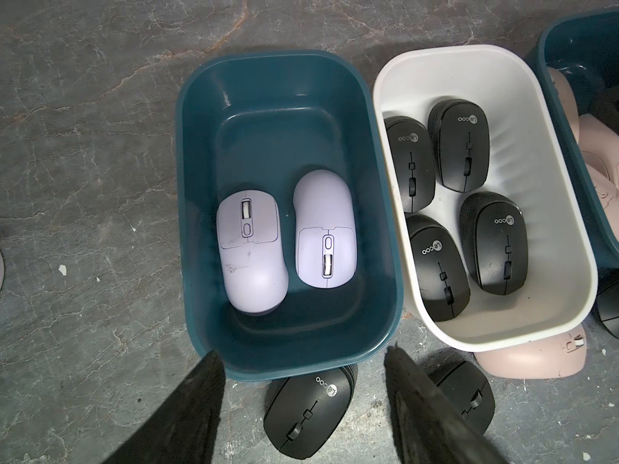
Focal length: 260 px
depth to the point at column 513, row 196: 275 mm
the point at column 285, row 231 distance from viewpoint: 264 mm
the point at column 206, row 143 depth: 253 mm
the point at column 306, row 145 distance to camera: 276 mm
the point at column 607, row 336 camera depth: 285 mm
